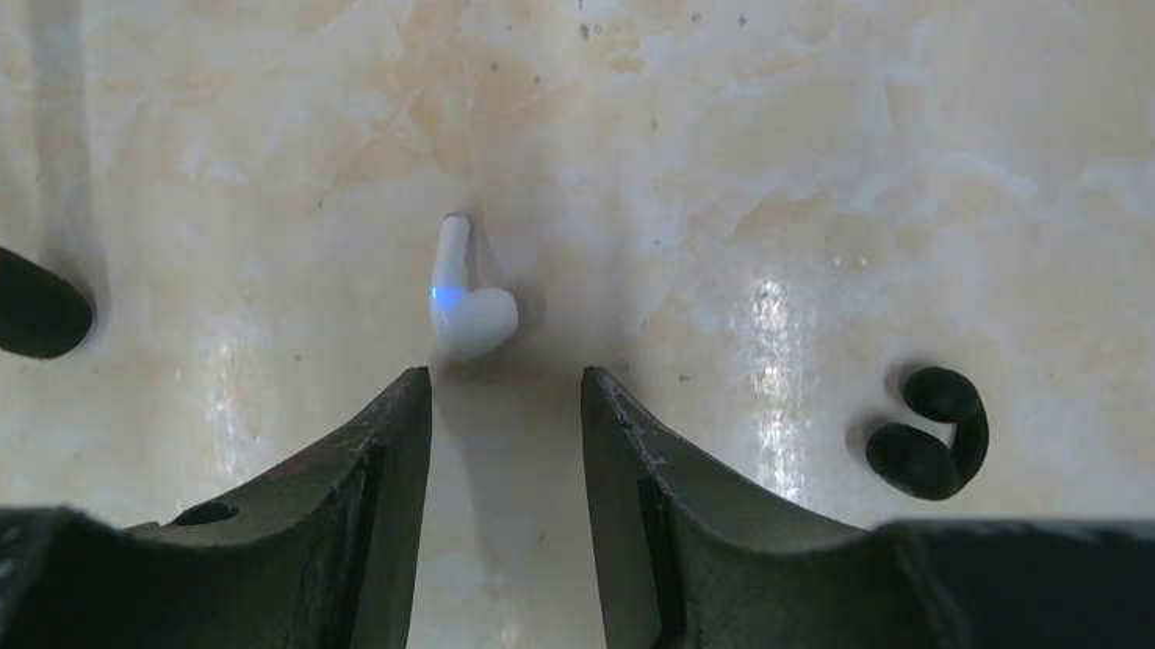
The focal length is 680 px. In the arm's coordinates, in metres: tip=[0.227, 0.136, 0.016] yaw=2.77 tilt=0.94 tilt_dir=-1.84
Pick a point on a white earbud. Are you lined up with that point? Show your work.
White earbud: pixel (476, 318)
Spot straight below the gripper: (510, 382)
Gap right in the picture ≈ -0.007 m
Gap up in the picture ≈ 0.015 m
Picture right, in the arm's axes = (cos(yaw), sin(yaw)) = (cos(2.77), sin(2.77)) = (-0.932, 0.363)
Picture up, in the arm's axes = (-sin(yaw), cos(yaw)) = (-0.363, -0.932)
Move = gap right × picture right + gap up × picture up = -0.007 × (-0.932, 0.363) + 0.015 × (-0.363, -0.932) = (0.001, -0.017) m
New position = tip + move = (0.227, 0.136) + (0.001, -0.017) = (0.228, 0.119) m
Length of the move = √(0.001² + (-0.017)²) = 0.017 m
Lined up (within 0.02 m)? 0.017 < 0.02, so yes
